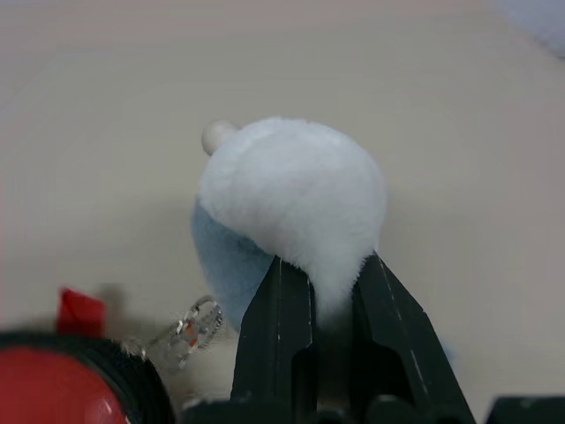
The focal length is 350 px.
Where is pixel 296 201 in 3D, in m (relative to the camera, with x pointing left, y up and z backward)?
(-0.004, 0.002, -0.069)

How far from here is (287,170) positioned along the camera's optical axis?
0.071 metres

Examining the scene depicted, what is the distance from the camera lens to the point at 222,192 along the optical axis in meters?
0.079

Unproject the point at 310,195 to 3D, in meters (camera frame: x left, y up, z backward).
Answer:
(-0.006, 0.003, -0.069)

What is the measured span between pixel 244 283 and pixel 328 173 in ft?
0.132

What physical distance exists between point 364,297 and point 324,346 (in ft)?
0.045

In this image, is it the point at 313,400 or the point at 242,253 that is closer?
the point at 313,400

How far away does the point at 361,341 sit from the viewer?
0.063m

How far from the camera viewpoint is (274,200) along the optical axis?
7.0 centimetres

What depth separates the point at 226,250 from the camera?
0.093 meters

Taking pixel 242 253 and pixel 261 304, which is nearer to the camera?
pixel 261 304

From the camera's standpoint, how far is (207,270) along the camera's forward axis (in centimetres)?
10.2

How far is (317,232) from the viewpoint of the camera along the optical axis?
6.9cm

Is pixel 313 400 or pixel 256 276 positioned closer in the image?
pixel 313 400

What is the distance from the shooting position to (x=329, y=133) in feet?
0.258

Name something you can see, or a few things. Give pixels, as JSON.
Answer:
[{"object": "small clear clasp", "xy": [190, 325]}]

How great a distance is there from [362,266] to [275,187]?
2.4cm
